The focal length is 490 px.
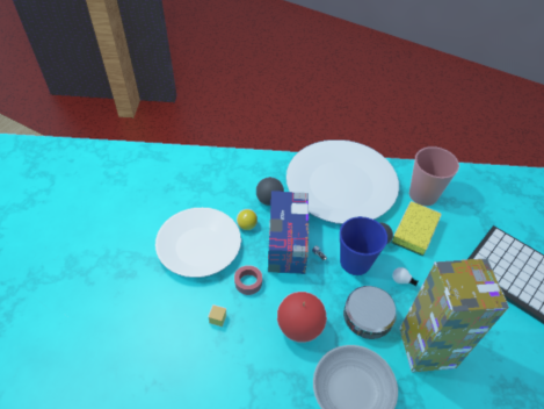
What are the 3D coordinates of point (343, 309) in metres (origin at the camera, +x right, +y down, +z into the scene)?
(0.121, 0.177, 0.817)

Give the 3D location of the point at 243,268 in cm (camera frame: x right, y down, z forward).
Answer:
(-5.1, 11.4, 85.3)

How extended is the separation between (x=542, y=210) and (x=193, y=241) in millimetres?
696

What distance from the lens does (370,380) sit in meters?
0.747

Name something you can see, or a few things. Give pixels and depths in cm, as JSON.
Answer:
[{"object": "ball", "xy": [267, 189], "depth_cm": 92.9}, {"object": "cup", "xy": [436, 165], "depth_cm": 97.3}, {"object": "box", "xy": [451, 314], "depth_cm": 60.8}, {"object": "plate", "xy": [197, 242], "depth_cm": 90.5}]

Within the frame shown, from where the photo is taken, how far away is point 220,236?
91.3 cm

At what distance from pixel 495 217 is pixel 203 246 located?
1.889 ft

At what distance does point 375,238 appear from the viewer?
861mm

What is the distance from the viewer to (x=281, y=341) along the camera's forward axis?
2.588 feet

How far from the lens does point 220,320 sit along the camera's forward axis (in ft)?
2.574

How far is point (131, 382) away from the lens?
73.9cm

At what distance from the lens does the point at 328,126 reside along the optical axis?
2.526 meters

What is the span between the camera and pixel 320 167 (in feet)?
3.395
